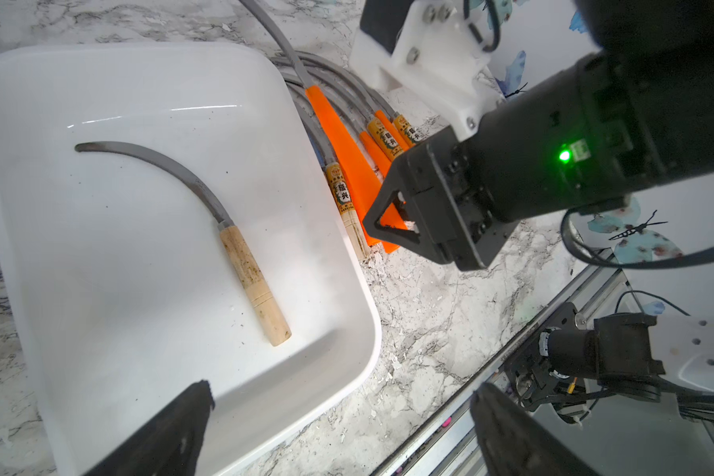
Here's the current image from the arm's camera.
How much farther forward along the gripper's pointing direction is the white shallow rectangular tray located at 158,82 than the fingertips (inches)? Roughly 10.3 inches.
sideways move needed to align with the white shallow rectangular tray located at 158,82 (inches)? Left: 7.4 inches.
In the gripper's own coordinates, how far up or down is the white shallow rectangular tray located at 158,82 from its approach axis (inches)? Up: 4.0 inches.
